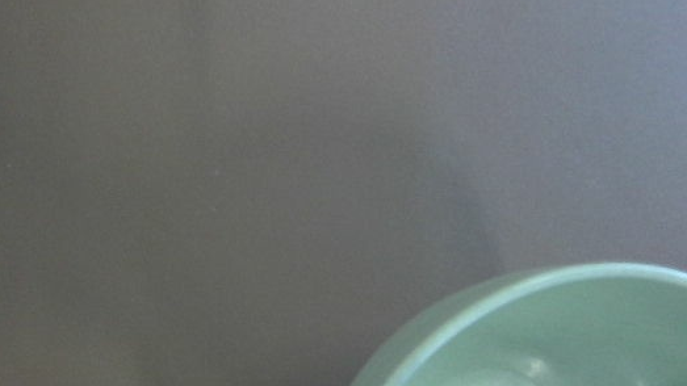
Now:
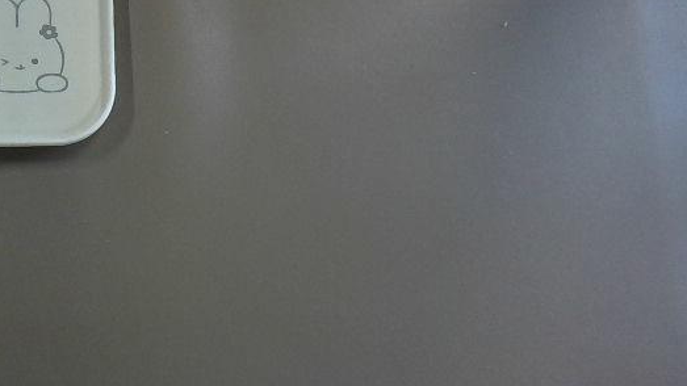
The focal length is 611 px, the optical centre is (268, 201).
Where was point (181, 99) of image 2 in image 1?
out of view
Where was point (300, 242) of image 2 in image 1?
out of view
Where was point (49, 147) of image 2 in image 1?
out of view
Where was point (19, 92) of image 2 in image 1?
out of view
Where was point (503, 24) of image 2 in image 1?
out of view
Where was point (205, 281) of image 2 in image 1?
out of view
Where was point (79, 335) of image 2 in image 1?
out of view
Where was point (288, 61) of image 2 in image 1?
out of view
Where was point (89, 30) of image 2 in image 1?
out of view
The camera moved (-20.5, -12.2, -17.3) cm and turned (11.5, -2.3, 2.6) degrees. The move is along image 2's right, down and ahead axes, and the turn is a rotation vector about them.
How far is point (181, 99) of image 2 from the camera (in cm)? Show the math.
Same point in image 1: out of view, so can't triangulate
Depth by eye ≈ 38.0 cm
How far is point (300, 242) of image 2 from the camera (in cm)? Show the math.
Same point in image 1: out of view, so can't triangulate
Depth by eye ≈ 37.5 cm
